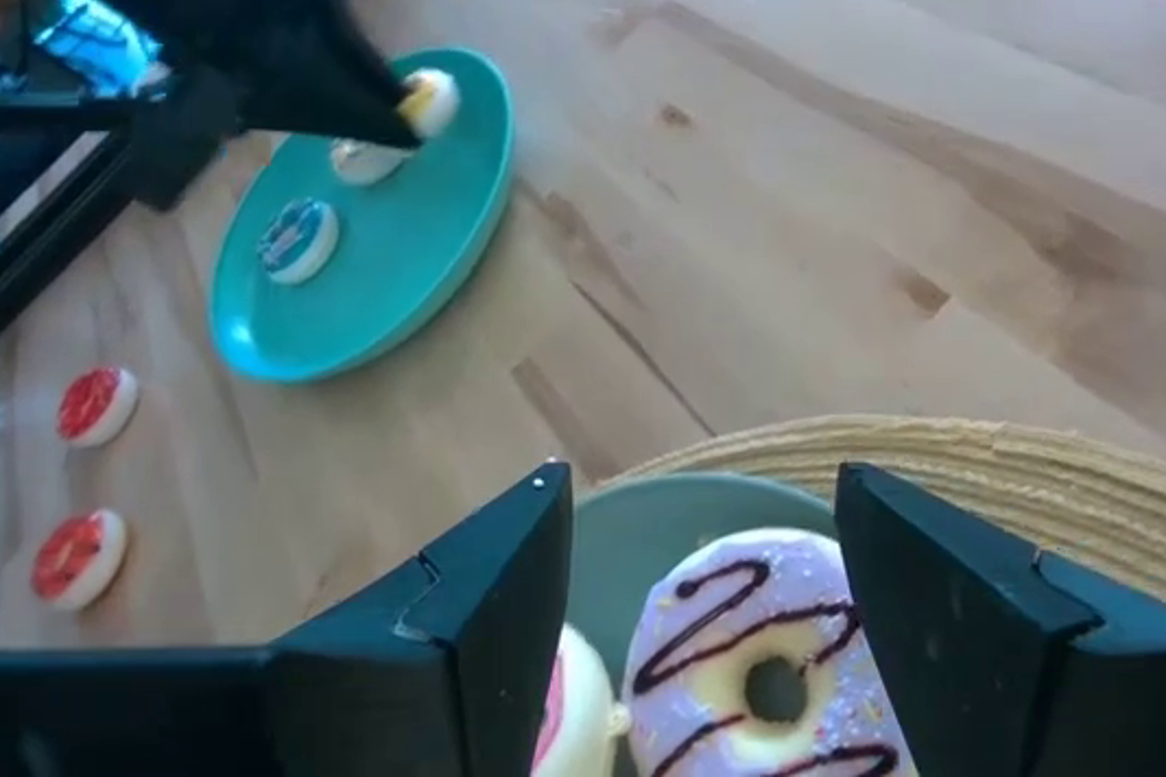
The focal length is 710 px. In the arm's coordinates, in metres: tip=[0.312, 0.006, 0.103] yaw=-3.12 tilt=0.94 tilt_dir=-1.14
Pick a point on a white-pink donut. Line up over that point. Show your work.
White-pink donut: pixel (750, 605)
Going straight down, the gripper lands at: (885, 613)
Offset right in the image ~ -0.027 m
Offset up in the image ~ 0.000 m
Image right, in the arm's axes = (cos(yaw), sin(yaw)) = (cos(-3.12), sin(-3.12)) = (-1.000, -0.022)
Image up, in the arm's axes = (-sin(yaw), cos(yaw)) = (0.022, -1.000)
Move = offset right * image right + offset up * image up = -0.027 * (-1.000, -0.022) + 0.000 * (0.022, -1.000) = (0.027, 0.001) m
New position = tip + move = (0.312, 0.006) + (0.027, 0.001) = (0.339, 0.007) m
Length of the move = sqrt(0.027**2 + 0.001**2) = 0.027 m
Already lined up (within 0.02 m)? 0.027 >= 0.02, so no
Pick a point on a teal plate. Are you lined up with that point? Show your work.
Teal plate: pixel (302, 330)
Going straight down, the gripper lands at: (885, 613)
Offset right in the image ~ -0.266 m
Offset up in the image ~ 0.157 m
Image right, in the arm's axes = (cos(yaw), sin(yaw)) = (cos(-3.12), sin(-3.12)) = (-1.000, -0.022)
Image up, in the arm's axes = (-sin(yaw), cos(yaw)) = (0.022, -1.000)
Move = offset right * image right + offset up * image up = -0.266 * (-1.000, -0.022) + 0.157 * (0.022, -1.000) = (0.269, -0.151) m
New position = tip + move = (0.312, 0.006) + (0.269, -0.151) = (0.581, -0.145) m
Length of the move = sqrt(0.269**2 + (-0.151)**2) = 0.308 m
Lined up (within 0.02 m)? 0.308 >= 0.02, so no
